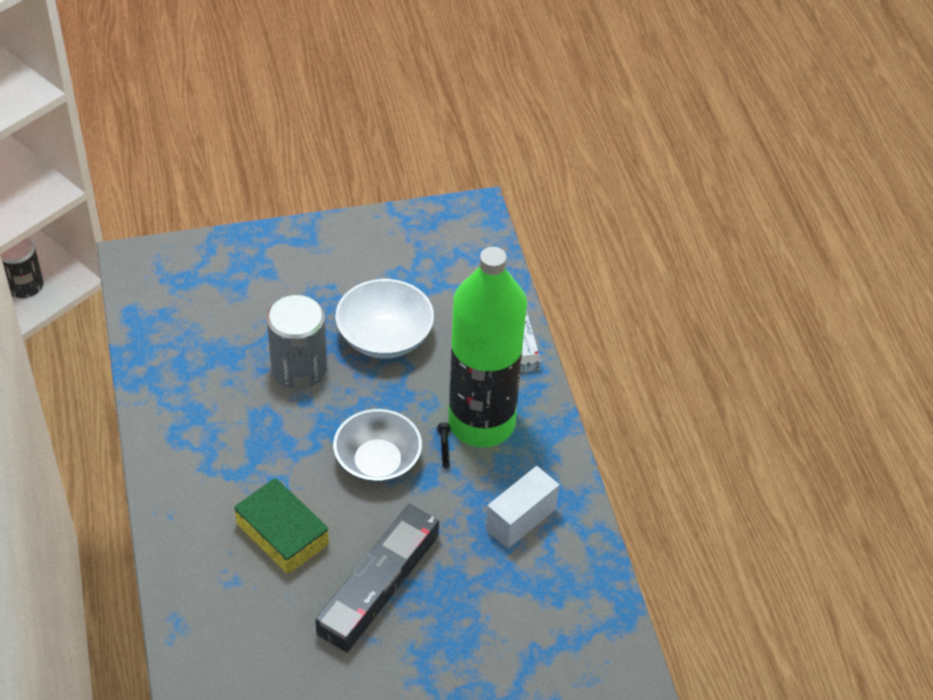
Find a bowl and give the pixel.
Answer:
(384, 318)

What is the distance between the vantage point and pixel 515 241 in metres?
2.31

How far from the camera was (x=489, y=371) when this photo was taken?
195.0 cm

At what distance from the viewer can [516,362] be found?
196.4 cm

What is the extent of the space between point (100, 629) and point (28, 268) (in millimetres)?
772

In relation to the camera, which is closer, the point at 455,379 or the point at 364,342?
the point at 455,379

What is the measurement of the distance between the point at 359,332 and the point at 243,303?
0.556 ft

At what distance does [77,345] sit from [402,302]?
1128mm

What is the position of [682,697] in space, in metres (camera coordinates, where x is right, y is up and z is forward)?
(0.359, -0.576, 2.665)

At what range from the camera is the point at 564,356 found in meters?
3.13

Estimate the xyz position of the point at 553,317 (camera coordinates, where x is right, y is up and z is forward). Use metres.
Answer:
(0.173, 0.065, 3.194)

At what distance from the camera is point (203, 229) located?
229.8 centimetres

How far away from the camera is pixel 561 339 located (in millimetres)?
3158

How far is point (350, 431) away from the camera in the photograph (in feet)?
6.73

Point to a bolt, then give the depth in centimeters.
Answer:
(443, 433), 206.4 centimeters

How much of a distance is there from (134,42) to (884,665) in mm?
2155

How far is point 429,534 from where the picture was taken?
6.357 ft

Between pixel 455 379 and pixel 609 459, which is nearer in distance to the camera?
pixel 455 379

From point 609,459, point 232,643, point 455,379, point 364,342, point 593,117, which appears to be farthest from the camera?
point 593,117
